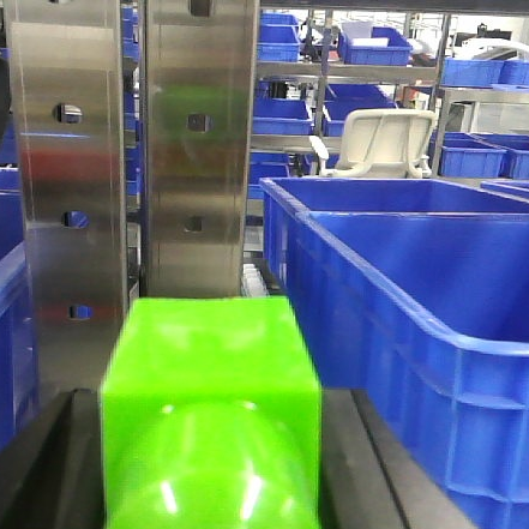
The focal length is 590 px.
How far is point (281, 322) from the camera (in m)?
0.109
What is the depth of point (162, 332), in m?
0.104
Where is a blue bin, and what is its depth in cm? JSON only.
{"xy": [461, 318], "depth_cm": 73.7}
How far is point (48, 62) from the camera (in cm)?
24.4
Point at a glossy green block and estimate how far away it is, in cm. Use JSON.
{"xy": [210, 408], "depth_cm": 8.9}
